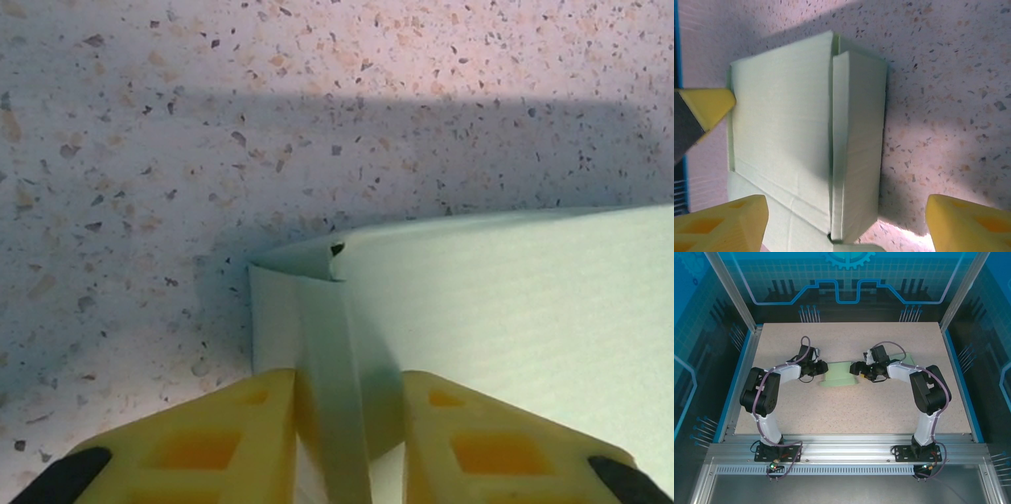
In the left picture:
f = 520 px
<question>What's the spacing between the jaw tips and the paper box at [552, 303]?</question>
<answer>2.0in</answer>
